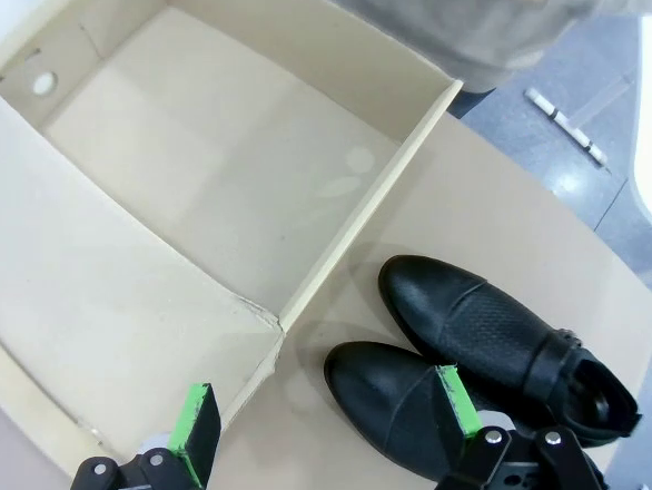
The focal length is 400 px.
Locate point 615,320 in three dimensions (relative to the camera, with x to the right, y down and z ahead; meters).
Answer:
(0.335, 0.085, 0.376)

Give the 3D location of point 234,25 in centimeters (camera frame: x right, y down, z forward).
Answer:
(-9.2, -22.1, 35.7)

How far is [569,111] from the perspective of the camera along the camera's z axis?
1.54 metres

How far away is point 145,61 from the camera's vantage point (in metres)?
0.37

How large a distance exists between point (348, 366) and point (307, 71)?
268mm

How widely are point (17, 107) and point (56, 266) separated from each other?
0.19m

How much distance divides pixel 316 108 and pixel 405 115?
9.2 centimetres

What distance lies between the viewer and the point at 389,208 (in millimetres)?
365

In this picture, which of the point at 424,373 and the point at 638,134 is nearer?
the point at 424,373

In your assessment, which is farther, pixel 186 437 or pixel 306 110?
pixel 306 110

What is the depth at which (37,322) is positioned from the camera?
0.25 m

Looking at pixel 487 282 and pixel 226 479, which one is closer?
pixel 226 479

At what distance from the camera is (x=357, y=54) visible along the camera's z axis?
11.65 inches

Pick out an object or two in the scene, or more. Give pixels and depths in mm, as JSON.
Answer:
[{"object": "black dress shoes", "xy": [477, 345], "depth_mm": 290}]

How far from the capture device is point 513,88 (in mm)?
1503

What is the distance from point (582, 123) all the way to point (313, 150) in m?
1.58

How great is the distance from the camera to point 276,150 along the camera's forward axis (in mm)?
362

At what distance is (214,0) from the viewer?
336 millimetres
